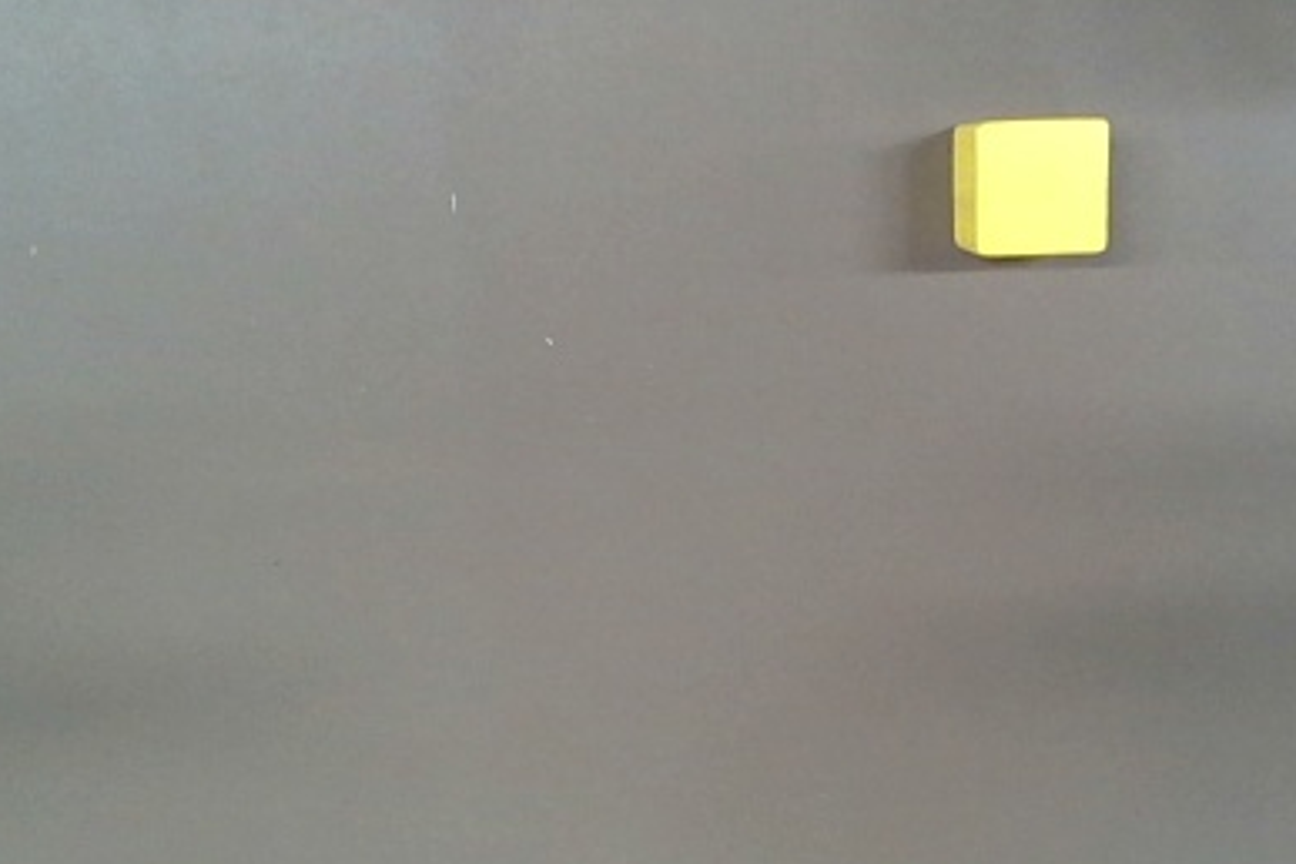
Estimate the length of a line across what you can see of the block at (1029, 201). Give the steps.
Real span ≈ 5.1 cm
Edges: (1029, 118), (1029, 259)
Span in the image = 259 - 118 = 141 px
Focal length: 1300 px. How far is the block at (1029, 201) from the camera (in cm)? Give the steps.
Distance from the camera = focal length * real span / span in the image = 1300 * 5.1 / 141 = 47.0 cm
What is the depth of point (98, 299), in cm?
53.2
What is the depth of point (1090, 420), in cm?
55.4
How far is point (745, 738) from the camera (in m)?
0.58
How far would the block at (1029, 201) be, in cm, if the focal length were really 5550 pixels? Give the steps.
Distance from the camera = focal length * real span / span in the image = 5550 * 5.1 / 141 = 200.7 cm
